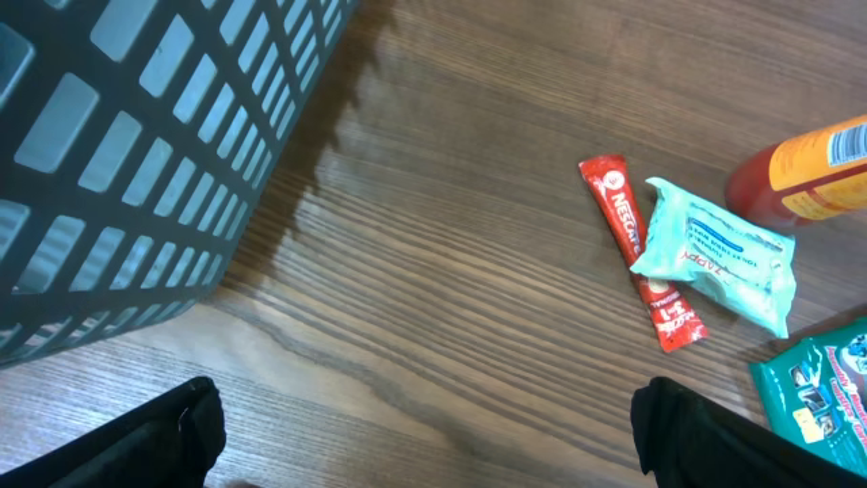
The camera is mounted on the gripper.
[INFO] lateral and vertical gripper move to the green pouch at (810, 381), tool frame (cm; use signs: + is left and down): (-27, 15)
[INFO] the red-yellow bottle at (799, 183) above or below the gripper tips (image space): above
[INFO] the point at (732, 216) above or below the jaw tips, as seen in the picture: above
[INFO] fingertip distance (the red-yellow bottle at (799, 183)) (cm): 31
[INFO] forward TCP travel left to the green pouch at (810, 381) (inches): 7
